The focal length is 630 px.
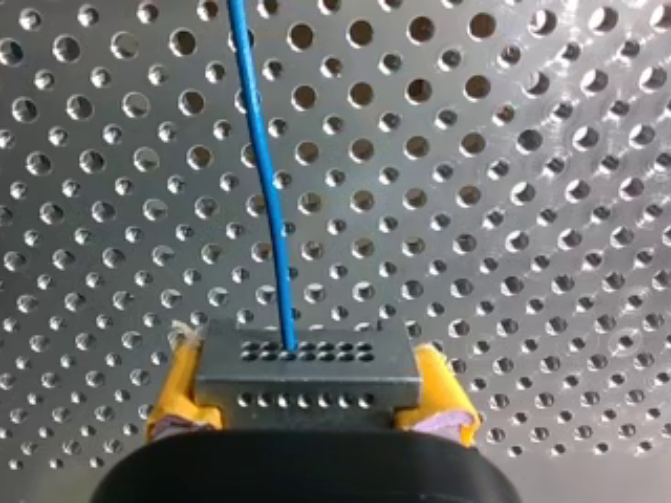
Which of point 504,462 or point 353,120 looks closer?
point 353,120

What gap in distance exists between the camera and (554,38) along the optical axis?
0.720 ft

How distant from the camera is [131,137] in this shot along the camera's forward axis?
22.9 cm

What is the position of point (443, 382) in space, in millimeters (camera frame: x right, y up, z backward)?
(22, -27, -132)

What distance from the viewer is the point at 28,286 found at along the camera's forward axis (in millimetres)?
255

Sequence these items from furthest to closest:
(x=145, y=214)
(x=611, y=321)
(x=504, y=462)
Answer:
(x=504, y=462), (x=611, y=321), (x=145, y=214)

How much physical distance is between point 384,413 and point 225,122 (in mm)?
138

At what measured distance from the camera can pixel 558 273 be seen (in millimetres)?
260

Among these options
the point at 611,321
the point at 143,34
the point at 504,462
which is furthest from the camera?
the point at 504,462

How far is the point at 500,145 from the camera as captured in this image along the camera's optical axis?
23.5 centimetres

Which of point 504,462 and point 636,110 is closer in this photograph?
point 636,110

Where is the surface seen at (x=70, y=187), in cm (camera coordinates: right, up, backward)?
(-10.2, 2.5, -23.8)

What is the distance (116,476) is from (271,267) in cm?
16.9

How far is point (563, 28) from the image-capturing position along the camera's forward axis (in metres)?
0.218

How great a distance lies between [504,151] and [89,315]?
179 millimetres

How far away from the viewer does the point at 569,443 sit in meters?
0.301

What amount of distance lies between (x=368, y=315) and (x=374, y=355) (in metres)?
0.136

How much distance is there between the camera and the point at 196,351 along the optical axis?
14.0cm

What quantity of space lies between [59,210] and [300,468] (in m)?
0.194

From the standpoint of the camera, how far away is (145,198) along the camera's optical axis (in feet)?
0.785

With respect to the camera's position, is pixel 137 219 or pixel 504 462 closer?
pixel 137 219

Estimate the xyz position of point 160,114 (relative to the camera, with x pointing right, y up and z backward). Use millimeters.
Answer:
(-63, 49, -225)
